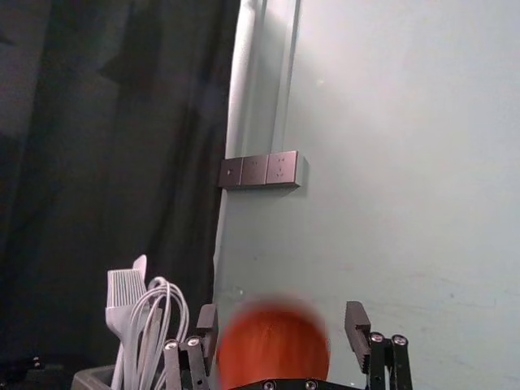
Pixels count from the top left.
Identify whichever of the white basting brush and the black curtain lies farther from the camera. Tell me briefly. I'd go with the black curtain.
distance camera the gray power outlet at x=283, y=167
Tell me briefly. Estimated at 83.7 cm.
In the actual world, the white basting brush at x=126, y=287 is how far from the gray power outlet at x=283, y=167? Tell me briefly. They're about 61.1 cm apart.
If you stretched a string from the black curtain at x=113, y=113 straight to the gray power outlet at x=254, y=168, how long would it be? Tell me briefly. Close to 39.0 cm.
